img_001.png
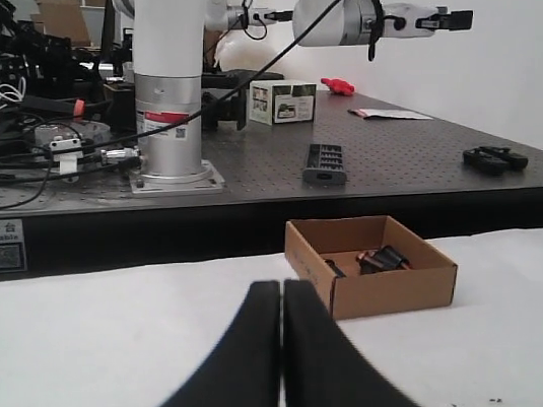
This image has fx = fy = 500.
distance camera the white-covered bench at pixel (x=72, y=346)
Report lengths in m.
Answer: 0.469 meters
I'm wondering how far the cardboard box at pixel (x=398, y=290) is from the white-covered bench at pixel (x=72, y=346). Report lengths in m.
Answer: 0.327 meters
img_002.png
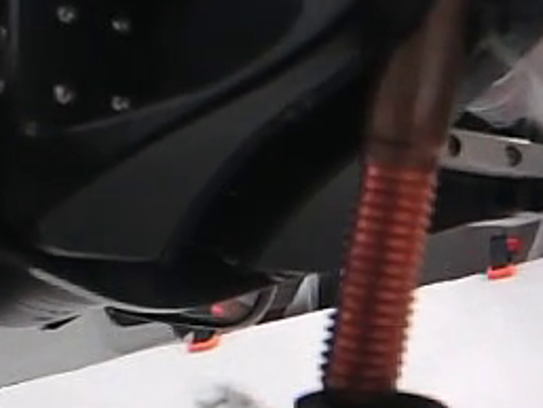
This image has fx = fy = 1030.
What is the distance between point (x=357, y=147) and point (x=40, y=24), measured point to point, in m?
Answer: 0.047 meters
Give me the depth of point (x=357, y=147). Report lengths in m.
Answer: 0.136 meters
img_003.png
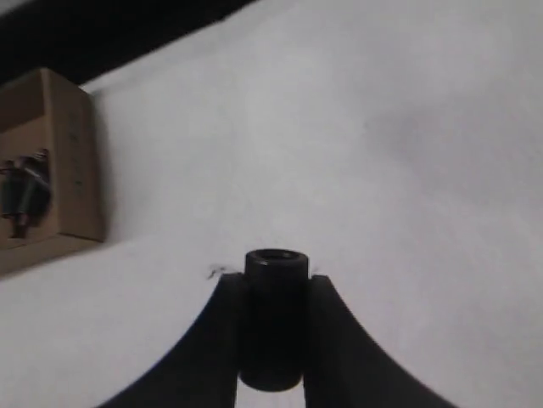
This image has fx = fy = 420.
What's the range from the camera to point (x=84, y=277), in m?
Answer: 0.393 meters
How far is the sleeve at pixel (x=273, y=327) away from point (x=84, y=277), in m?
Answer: 0.346 meters
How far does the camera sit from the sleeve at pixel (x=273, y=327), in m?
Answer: 0.102 meters
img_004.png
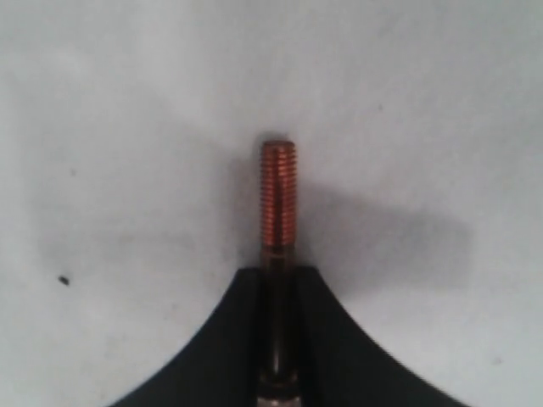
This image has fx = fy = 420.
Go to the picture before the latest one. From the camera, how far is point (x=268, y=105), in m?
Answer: 0.371 meters
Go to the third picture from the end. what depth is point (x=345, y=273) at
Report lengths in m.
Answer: 0.111 meters
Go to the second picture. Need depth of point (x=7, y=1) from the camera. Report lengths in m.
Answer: 0.148 meters
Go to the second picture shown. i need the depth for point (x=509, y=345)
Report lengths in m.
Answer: 0.542 meters
